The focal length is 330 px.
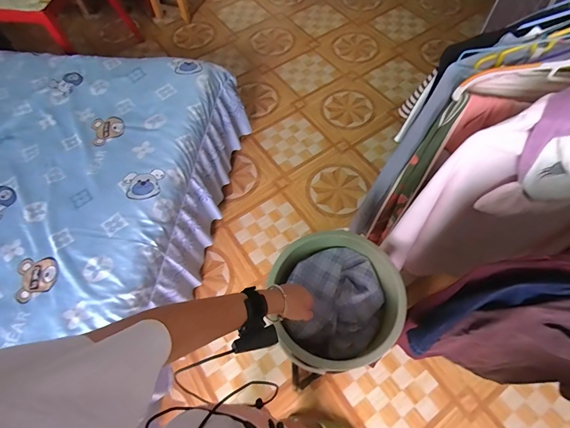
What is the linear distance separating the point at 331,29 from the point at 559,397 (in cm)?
231.8

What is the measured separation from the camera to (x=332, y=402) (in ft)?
4.019

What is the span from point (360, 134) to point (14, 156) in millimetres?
1587

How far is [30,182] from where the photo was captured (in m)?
1.175

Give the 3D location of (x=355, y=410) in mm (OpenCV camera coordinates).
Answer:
(269, 747, 1252)

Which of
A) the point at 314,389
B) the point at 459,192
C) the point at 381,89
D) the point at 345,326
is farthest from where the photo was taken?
the point at 381,89

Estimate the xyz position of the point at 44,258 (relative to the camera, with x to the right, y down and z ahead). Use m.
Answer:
(-0.761, 0.139, 1.040)

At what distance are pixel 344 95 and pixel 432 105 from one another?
1353mm

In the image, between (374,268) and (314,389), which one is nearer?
(374,268)

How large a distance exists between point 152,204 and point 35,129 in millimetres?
597

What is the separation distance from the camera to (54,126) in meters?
1.279

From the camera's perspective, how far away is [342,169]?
1777 millimetres

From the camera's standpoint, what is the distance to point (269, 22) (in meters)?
2.287

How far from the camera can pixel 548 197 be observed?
0.647 m

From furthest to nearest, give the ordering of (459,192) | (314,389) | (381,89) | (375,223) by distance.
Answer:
1. (381,89)
2. (314,389)
3. (375,223)
4. (459,192)

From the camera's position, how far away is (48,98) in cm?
135.6

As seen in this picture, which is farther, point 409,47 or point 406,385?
point 409,47

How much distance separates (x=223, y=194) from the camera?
1.678m

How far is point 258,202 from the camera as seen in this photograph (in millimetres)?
1695

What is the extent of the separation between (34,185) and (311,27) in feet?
6.425

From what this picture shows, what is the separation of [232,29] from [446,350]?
225.5cm

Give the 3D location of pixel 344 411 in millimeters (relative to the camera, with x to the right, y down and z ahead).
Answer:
(216, 720, 1201)

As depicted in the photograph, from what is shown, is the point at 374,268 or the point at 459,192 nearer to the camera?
the point at 459,192
